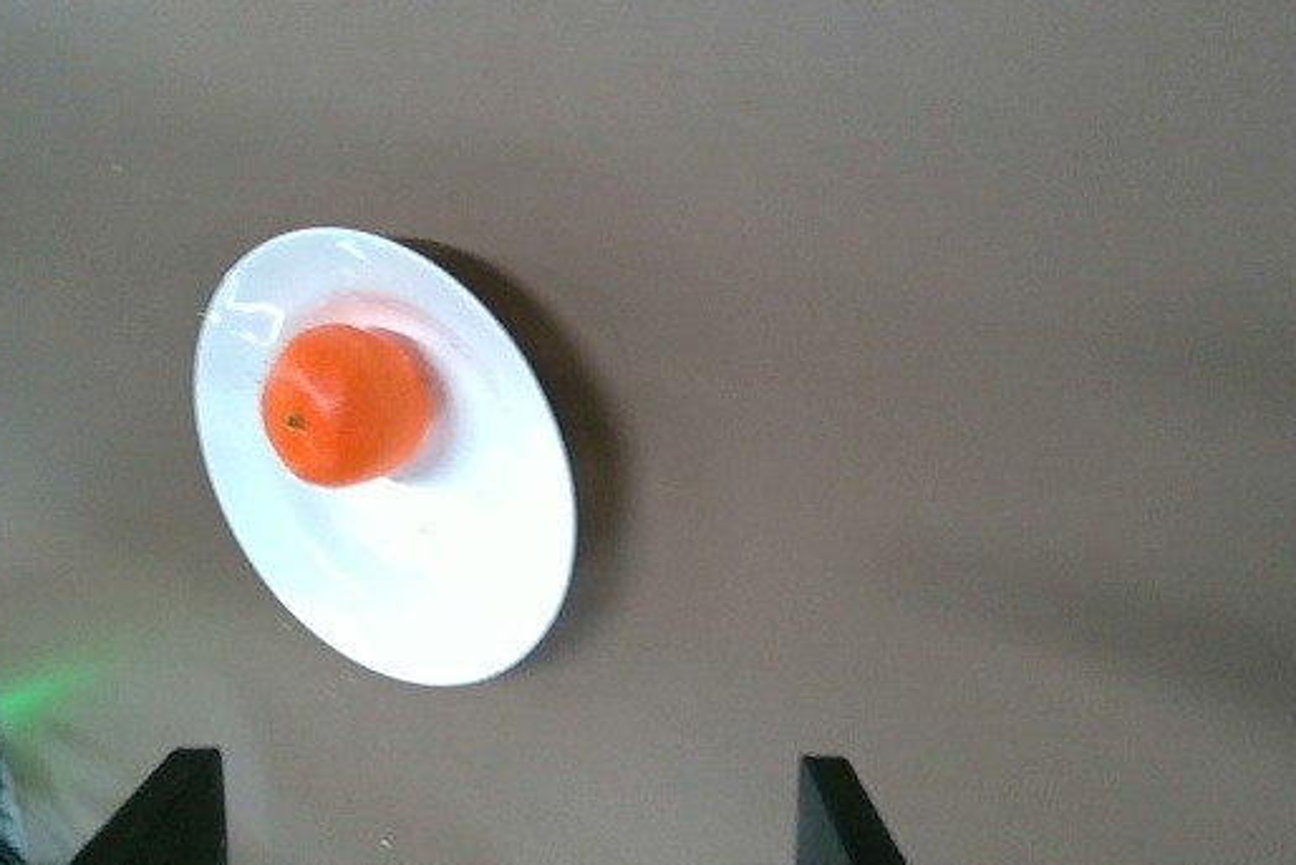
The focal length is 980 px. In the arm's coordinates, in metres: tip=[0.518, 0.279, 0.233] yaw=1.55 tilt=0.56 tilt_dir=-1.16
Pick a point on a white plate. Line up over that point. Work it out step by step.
White plate: pixel (429, 571)
Spot straight below the gripper: (868, 393)
Error right in the image ≈ -0.206 m
Error up in the image ≈ -0.123 m
Image right, in the arm's axes = (cos(yaw), sin(yaw)) = (cos(1.55), sin(1.55)) = (0.021, 1.000)
Image up, in the arm's axes = (-sin(yaw), cos(yaw)) = (-1.000, 0.021)
Move = error right × image right + error up × image up = -0.206 × (0.021, 1.000) + (-0.123) × (-1.000, 0.021) = (0.119, -0.209) m
New position = tip + move = (0.518, 0.279) + (0.119, -0.209) = (0.637, 0.070) m
Length of the move = √(0.119² + (-0.209)²) = 0.241 m
Already lined up (within 0.02 m)? 0.241 ≥ 0.02, so no
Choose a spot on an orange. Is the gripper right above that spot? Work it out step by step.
Orange: pixel (344, 387)
Spot straight below the gripper: (868, 393)
Error right in the image ≈ -0.207 m
Error up in the image ≈ -0.012 m
Image right, in the arm's axes = (cos(yaw), sin(yaw)) = (cos(1.55), sin(1.55)) = (0.021, 1.000)
Image up, in the arm's axes = (-sin(yaw), cos(yaw)) = (-1.000, 0.021)
Move = error right × image right + error up × image up = -0.207 × (0.021, 1.000) + (-0.012) × (-1.000, 0.021) = (0.008, -0.207) m
New position = tip + move = (0.518, 0.279) + (0.008, -0.207) = (0.526, 0.072) m
Length of the move = √(0.008² + (-0.207)²) = 0.207 m
Lined up (within 0.02 m)? 0.207 ≥ 0.02, so no
